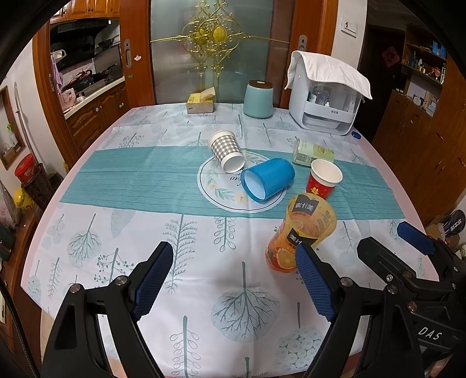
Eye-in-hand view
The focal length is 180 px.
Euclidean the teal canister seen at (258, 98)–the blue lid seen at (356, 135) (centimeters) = 47.3
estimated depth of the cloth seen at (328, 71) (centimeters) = 40.6
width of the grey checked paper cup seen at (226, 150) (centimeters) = 5.9
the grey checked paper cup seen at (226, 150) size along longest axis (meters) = 0.105
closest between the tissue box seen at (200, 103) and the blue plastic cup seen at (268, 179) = blue plastic cup
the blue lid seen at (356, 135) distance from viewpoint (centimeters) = 62.5
